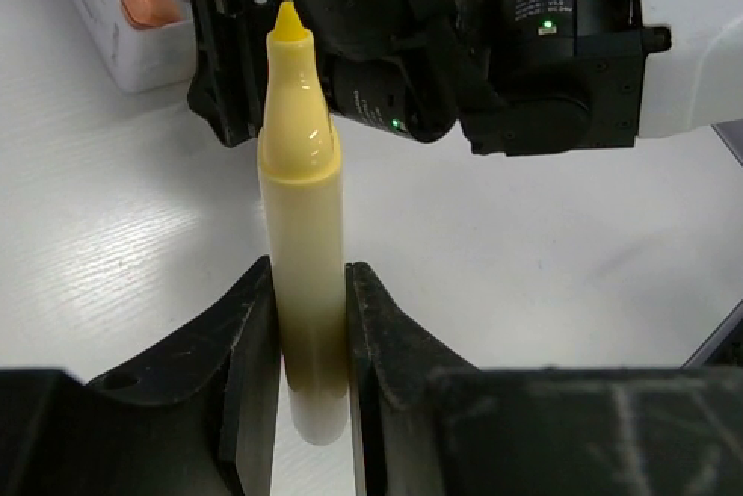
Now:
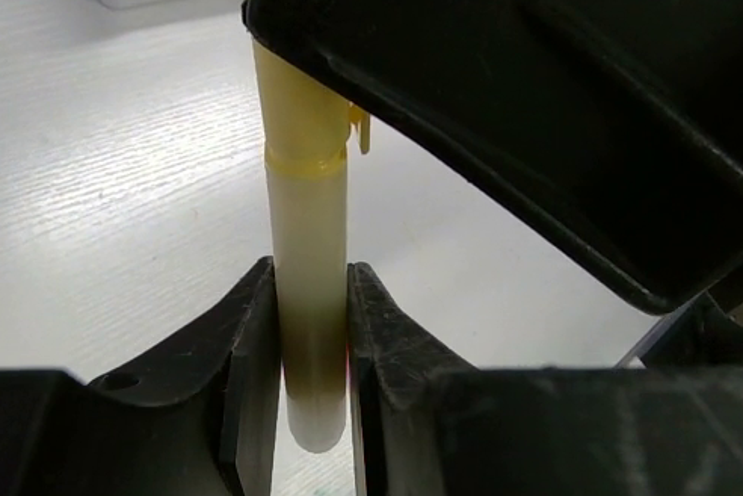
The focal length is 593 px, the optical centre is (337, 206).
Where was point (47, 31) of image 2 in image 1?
[70, 117]
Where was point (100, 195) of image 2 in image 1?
[120, 263]
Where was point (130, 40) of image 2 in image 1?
[145, 120]
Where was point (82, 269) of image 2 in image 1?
[104, 333]
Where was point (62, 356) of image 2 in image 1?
hidden
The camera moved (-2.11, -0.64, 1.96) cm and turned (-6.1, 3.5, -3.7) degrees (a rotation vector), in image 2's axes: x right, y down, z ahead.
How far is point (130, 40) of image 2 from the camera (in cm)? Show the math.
In image 1: (145, 120)
Lens distortion: small
Without the rotation = (145, 120) rotated by (6.1, -3.5, 3.7) degrees = (108, 38)
Shift in x = 108 - 130 = -22 px
Pixels from centre = 108 - 337 = -229 px
Depth = (focal length * move right - pixels from centre * move ahead) / shift = (593 * (-2.11) - (-229) * 1.96) / (-22) = (-1251.23 - (-448.84)) / (-22) = -802.39 / (-22) = 36.5 cm
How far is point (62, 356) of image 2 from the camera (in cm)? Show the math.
In image 1: hidden, so can't triangulate
Depth by eye ~ 30.3 cm
